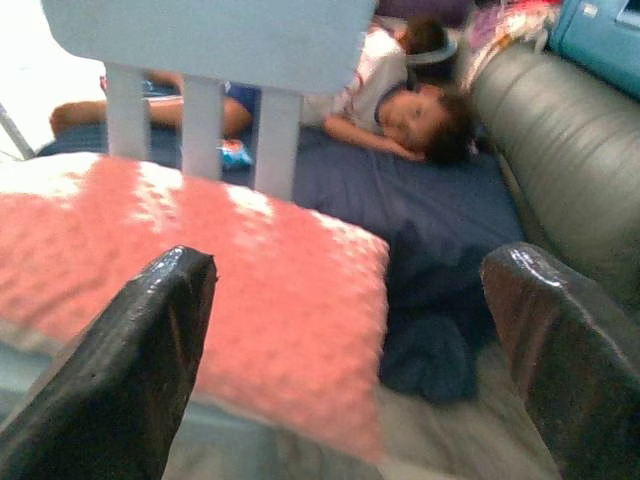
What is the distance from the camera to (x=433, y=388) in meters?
0.70

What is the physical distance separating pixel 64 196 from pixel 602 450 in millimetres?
417

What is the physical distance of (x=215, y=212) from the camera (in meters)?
0.39

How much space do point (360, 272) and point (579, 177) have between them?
1.352 ft

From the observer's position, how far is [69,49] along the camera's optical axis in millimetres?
435

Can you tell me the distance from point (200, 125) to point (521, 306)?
0.44 metres

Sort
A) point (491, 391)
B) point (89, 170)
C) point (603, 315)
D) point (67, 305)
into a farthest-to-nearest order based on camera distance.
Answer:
point (491, 391), point (89, 170), point (67, 305), point (603, 315)

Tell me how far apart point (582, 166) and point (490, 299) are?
60.3 centimetres

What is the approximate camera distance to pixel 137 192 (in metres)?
0.39

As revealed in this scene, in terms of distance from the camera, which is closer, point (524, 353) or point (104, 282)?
point (524, 353)

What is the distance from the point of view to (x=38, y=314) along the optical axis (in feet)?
1.00

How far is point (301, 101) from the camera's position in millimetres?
445

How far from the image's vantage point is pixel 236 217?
0.39 meters

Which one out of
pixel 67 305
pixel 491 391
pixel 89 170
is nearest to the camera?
pixel 67 305

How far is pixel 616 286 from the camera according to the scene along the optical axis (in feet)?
1.71

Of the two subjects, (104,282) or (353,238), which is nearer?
(104,282)

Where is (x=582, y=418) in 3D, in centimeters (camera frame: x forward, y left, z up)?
(6.7, -4.4, -3.0)

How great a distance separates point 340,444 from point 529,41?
3.435 ft

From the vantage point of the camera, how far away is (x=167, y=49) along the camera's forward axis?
1.392 feet

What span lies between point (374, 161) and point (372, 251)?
47.3 cm

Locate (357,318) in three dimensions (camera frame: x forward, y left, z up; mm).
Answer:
(336, -32, -68)

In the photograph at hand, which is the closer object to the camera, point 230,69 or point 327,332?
point 327,332

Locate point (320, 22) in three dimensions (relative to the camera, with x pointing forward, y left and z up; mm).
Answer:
(396, -2, 210)
